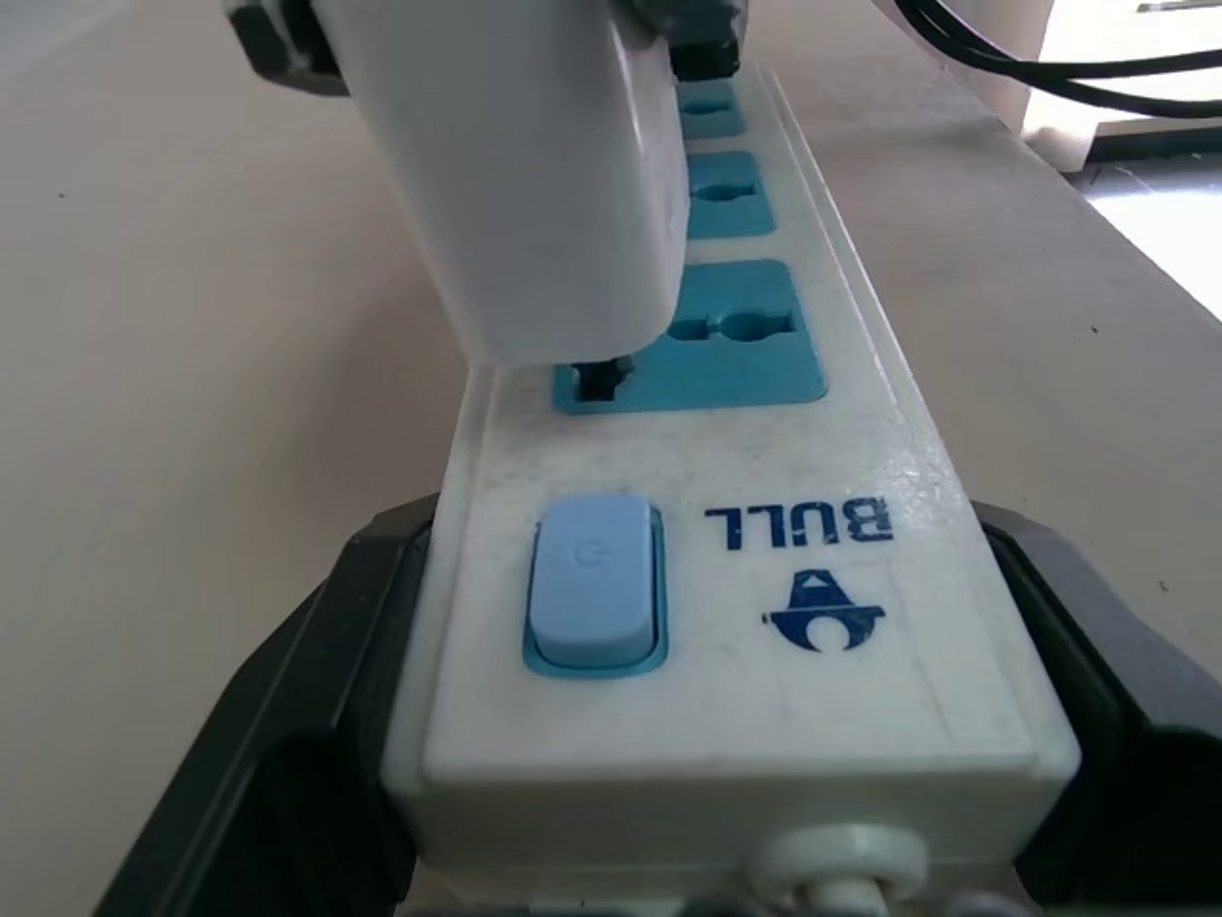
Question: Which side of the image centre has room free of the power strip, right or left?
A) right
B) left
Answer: B

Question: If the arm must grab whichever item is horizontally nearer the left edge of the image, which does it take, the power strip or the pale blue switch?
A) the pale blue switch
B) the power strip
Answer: A

